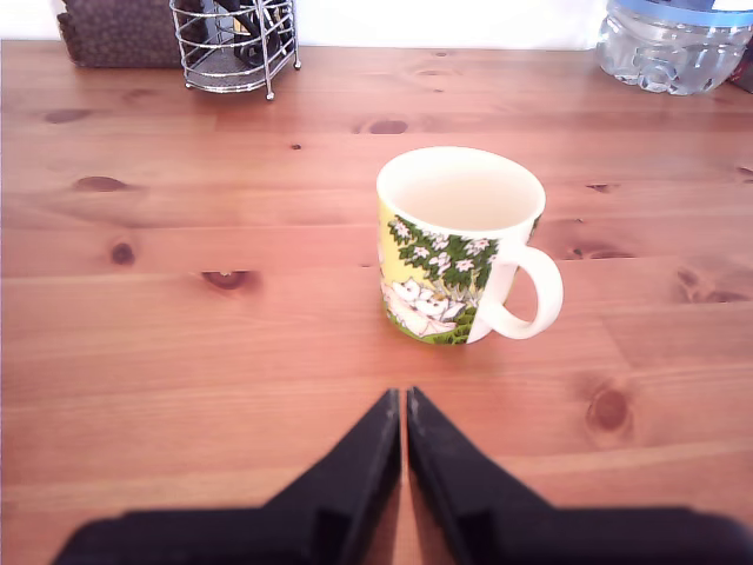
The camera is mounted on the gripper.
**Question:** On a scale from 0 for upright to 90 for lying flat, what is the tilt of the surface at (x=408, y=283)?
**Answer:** Roughly 4 degrees

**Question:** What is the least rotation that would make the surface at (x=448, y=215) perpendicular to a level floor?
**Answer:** Roughly 14 degrees

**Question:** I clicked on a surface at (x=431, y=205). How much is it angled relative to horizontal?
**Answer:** Roughly 74 degrees

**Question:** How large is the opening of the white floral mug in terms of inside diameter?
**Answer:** Roughly 9cm

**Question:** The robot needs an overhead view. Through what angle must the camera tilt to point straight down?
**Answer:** Roughly 48 degrees

